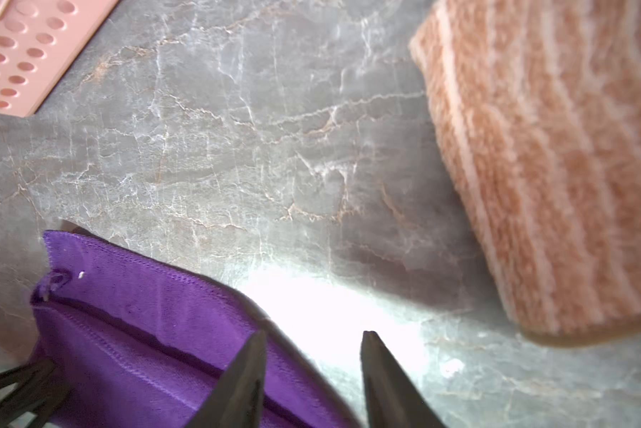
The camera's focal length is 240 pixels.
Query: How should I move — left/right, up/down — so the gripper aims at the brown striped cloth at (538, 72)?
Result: Relative to where the gripper currently aims, the brown striped cloth lies 3.5 in right and 3.6 in up.
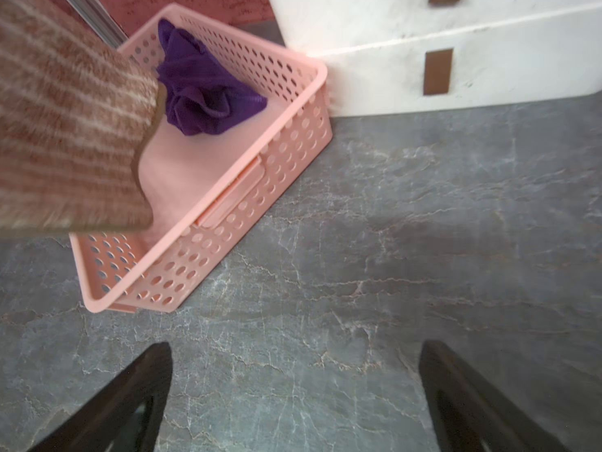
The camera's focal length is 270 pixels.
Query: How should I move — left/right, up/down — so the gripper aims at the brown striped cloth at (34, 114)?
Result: Relative to where the gripper currently aims, the brown striped cloth lies 6.4 in left and 2.3 in up.
